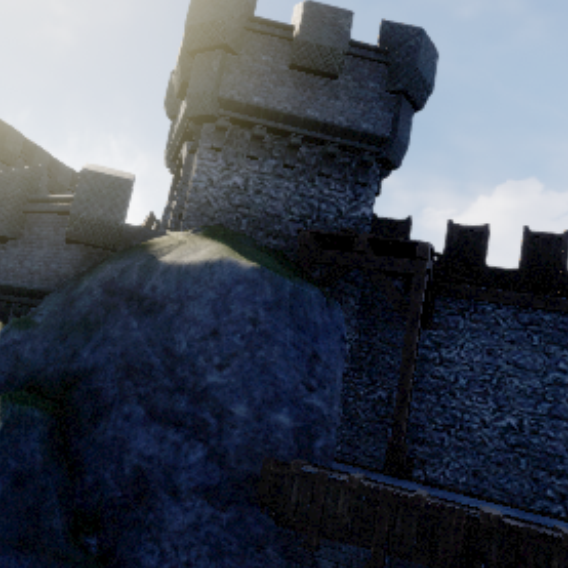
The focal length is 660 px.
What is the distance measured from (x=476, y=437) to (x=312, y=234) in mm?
6538

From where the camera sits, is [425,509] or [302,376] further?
[302,376]

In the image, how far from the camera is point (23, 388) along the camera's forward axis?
41.6 ft

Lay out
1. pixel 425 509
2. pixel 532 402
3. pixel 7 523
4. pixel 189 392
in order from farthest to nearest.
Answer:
pixel 532 402 → pixel 189 392 → pixel 425 509 → pixel 7 523

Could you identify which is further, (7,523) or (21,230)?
(21,230)

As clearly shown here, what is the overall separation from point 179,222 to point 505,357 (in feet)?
29.1

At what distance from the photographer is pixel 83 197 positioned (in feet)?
50.6

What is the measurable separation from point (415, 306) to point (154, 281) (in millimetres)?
5746

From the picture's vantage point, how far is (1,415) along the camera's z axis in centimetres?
1137

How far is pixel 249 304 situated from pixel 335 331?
2.09 meters

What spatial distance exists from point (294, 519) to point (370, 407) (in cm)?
737

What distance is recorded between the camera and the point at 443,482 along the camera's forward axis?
59.1 feet

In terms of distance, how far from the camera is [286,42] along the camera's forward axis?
17787 millimetres

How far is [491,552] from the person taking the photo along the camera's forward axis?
1105 centimetres

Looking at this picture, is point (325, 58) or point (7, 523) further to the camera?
point (325, 58)

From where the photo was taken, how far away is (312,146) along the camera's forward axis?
1818 centimetres

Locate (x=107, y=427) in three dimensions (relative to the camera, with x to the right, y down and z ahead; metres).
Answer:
(-3.35, 2.69, 12.17)

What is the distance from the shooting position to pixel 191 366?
12.8 metres

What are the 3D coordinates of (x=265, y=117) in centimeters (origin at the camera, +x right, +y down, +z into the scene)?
(-56, -445, 1748)

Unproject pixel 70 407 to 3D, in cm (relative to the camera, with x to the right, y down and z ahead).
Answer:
(-417, 239, 1242)

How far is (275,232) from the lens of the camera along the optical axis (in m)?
17.6

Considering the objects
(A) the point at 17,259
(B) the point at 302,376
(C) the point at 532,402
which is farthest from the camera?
(C) the point at 532,402

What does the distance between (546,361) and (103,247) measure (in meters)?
11.2
